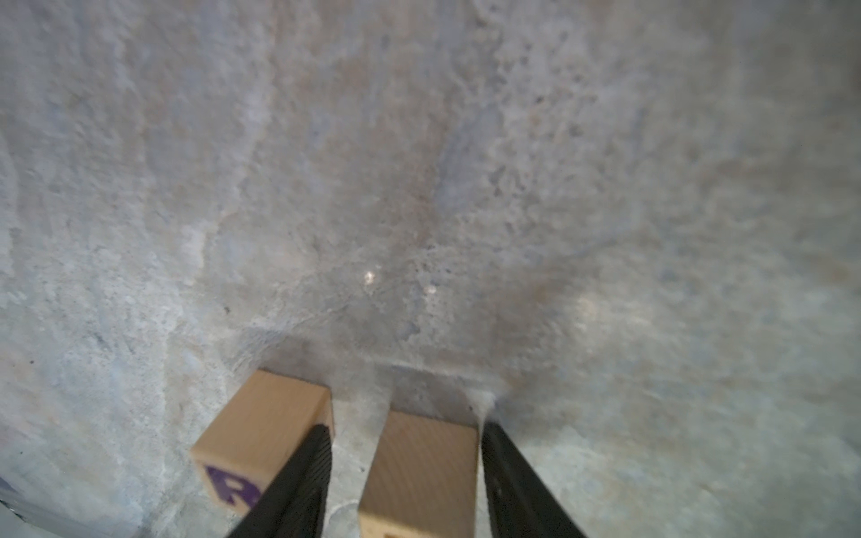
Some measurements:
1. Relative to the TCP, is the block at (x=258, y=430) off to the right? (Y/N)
N
